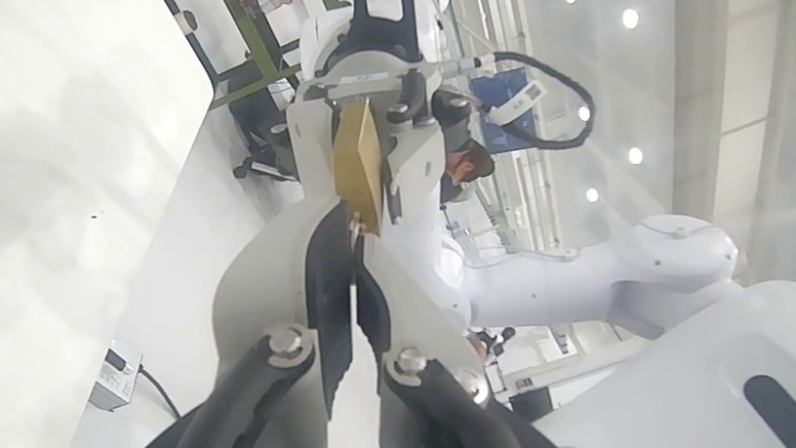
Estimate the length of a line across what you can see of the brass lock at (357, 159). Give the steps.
Real size ≈ 3.8 cm
Opposite edges: (357, 102), (357, 222)
Size in the image = 222 − 102 = 120 px
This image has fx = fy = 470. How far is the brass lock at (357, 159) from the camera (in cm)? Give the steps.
Distance = focal length × real size ÷ size in the image = 470 × 3.8 ÷ 120 = 14.9 cm
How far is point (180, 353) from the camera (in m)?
1.398
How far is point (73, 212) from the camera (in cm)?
31.5
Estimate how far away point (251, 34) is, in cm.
168.8
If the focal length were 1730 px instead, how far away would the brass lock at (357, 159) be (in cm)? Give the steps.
Distance = focal length × real size ÷ size in the image = 1730 × 3.8 ÷ 120 = 54.8 cm
